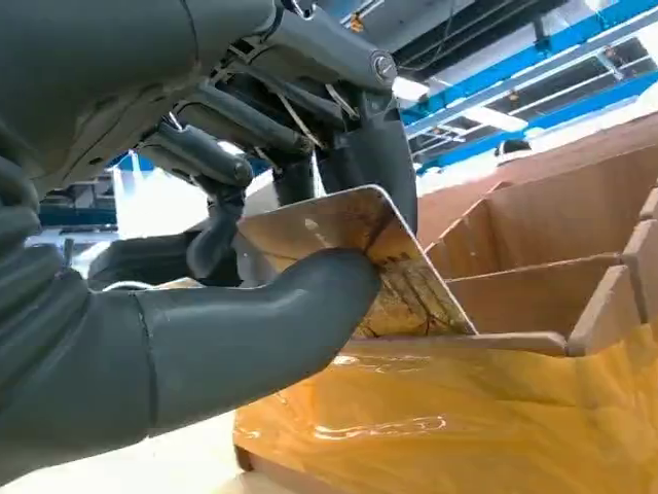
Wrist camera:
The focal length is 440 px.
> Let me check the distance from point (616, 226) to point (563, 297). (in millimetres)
90 millimetres.
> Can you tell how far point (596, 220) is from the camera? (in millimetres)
198 millimetres.
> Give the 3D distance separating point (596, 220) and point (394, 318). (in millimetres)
131 millimetres.
